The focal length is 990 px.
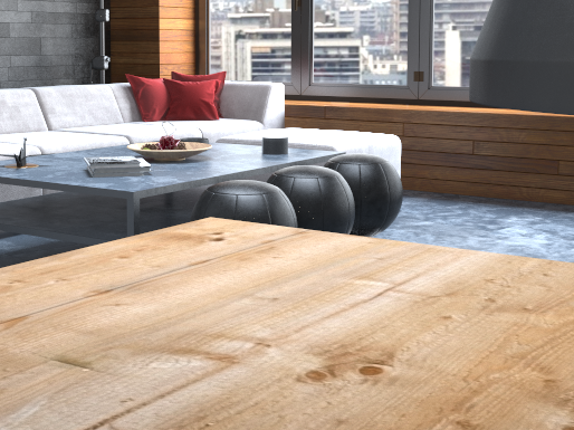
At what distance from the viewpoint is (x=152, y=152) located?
4.38 metres

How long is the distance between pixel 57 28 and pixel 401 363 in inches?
271

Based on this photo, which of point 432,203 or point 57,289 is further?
point 432,203

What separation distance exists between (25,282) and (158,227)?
291cm

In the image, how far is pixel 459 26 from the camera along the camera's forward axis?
6728 mm

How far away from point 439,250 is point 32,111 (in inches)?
197

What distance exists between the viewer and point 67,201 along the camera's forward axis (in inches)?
178

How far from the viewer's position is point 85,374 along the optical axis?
75cm

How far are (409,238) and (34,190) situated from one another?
1.91 m

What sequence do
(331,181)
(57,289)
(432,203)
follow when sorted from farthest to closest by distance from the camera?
(432,203)
(331,181)
(57,289)

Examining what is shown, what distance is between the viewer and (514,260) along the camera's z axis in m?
1.15

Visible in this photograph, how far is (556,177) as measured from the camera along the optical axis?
6.06 metres

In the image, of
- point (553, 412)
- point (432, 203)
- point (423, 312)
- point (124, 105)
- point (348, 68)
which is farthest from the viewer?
point (348, 68)

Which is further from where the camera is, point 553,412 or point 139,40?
point 139,40

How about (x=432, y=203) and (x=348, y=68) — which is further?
(x=348, y=68)

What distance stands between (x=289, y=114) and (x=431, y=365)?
20.5 feet

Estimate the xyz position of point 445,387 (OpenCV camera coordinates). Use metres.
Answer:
(0.11, 0.12, 0.73)

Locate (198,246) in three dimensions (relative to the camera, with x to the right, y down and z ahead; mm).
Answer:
(-108, 38, 1209)

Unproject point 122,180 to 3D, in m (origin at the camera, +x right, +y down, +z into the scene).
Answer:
(-0.65, -0.14, 3.85)

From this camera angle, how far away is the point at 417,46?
689 centimetres

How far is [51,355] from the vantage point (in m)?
0.79

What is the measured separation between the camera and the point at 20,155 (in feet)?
14.0

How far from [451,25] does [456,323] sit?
610cm
